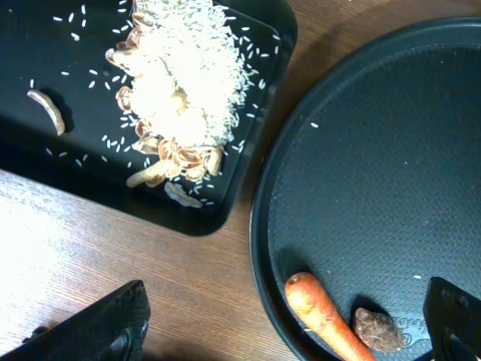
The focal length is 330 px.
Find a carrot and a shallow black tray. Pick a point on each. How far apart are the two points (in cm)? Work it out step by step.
Carrot: pixel (312, 305), depth ≈ 27.5 cm
Shallow black tray: pixel (24, 49), depth ≈ 25.5 cm
Gap across the image ≈ 31.0 cm
Depth gap = 27.5 − 25.5 = 2.0 cm
Distance = √(gap across the image² + depth gap²) = √(31.0² + 2.0²) = 31.1 cm
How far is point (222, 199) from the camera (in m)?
0.287
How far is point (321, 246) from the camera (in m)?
0.301
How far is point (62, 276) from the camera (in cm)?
29.0
